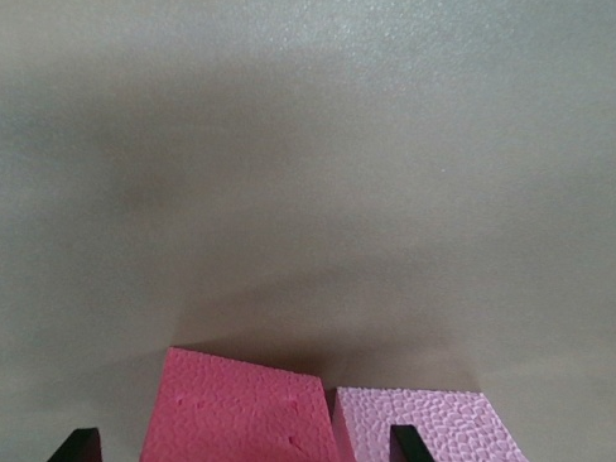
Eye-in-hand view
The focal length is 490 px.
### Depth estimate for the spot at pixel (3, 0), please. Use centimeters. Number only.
13.6

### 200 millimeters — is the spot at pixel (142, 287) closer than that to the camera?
yes

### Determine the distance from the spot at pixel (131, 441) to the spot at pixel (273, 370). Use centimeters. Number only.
6.5

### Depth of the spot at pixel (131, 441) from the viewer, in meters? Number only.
0.186

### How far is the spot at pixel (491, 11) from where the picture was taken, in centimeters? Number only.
15.1

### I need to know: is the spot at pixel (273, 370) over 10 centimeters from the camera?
yes

